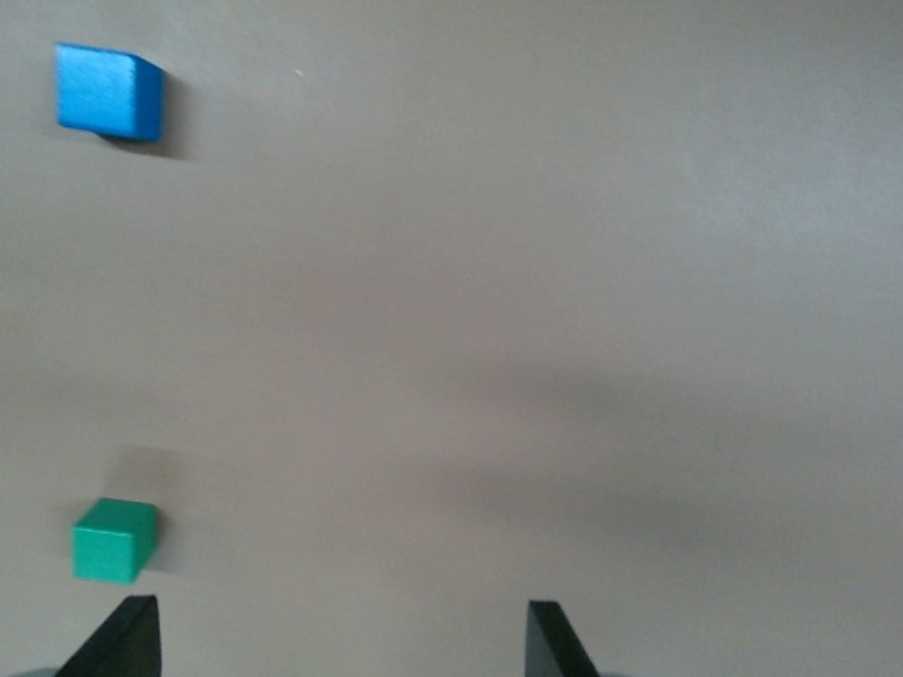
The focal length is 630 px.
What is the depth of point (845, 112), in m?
0.44
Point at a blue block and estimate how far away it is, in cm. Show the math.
Location: (108, 87)
Edges: (102, 135), (113, 50)
Apparent size = sqrt((113 - 102)**2 + (135 - 50)**2) = 86 px
Real size ~ 5.1 cm
Depth = focal length * real size / apparent size = 630 * 5.1 / 86 = 37.4 cm
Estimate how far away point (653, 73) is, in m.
0.43
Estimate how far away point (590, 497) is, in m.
0.53
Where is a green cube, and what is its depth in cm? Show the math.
Location: (116, 534)
Edges: (71, 535), (154, 546)
Apparent size = sqrt((154 - 71)**2 + (546 - 535)**2) = 84 px
Real size ~ 6.5 cm
Depth = focal length * real size / apparent size = 630 * 6.5 / 84 = 48.8 cm
